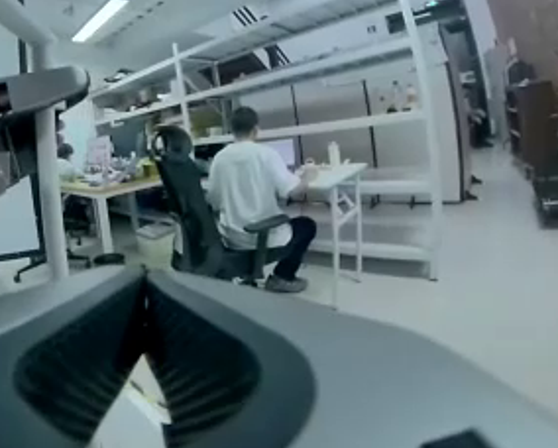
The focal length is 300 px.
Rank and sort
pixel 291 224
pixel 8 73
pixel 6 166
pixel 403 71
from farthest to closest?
1. pixel 403 71
2. pixel 291 224
3. pixel 8 73
4. pixel 6 166

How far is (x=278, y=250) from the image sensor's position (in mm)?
1642

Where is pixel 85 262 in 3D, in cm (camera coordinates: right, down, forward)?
(-163.1, 44.9, 234.3)

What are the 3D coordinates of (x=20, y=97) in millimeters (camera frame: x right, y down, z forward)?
(-196, -88, 156)

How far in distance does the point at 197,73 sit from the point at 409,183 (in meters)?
2.386

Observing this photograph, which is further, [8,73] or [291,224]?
[291,224]

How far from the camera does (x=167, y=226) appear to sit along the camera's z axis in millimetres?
2750

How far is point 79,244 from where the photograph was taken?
2.709 metres

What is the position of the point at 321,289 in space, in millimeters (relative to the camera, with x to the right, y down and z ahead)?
(274, 418, 2108)

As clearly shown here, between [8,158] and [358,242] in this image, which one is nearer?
[8,158]

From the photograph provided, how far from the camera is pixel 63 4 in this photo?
6.781ft

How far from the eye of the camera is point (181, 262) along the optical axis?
5.055 feet

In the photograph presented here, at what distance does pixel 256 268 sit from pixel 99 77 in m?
3.490

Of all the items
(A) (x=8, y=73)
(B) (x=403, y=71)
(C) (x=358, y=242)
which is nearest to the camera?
(A) (x=8, y=73)

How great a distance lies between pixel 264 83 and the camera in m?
2.273

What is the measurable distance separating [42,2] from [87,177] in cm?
216.9

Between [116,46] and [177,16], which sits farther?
[116,46]

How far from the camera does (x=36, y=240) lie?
60.0cm

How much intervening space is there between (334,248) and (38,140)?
5.492ft

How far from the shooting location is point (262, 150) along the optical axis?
156.1cm

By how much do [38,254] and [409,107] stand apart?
233.0 centimetres

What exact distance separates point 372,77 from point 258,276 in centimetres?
273.3

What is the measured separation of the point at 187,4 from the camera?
9.095 feet
